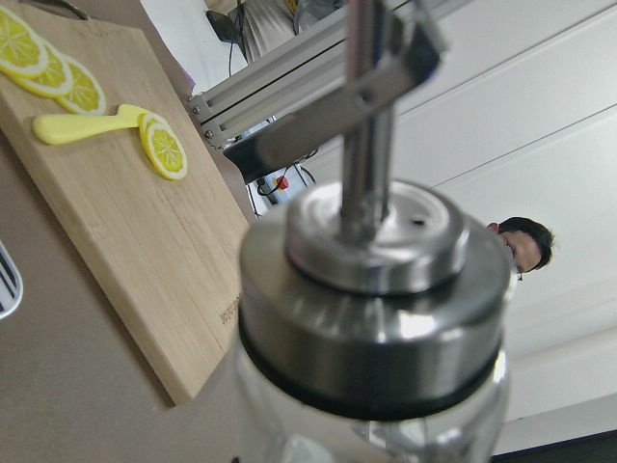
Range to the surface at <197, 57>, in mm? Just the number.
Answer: 945
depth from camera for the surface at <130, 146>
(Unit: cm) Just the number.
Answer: 39.6
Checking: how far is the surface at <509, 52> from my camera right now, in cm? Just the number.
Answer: 215.8
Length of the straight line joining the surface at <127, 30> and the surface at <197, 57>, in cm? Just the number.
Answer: 49.8
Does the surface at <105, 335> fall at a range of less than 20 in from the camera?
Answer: yes
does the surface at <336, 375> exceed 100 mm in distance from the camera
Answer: yes
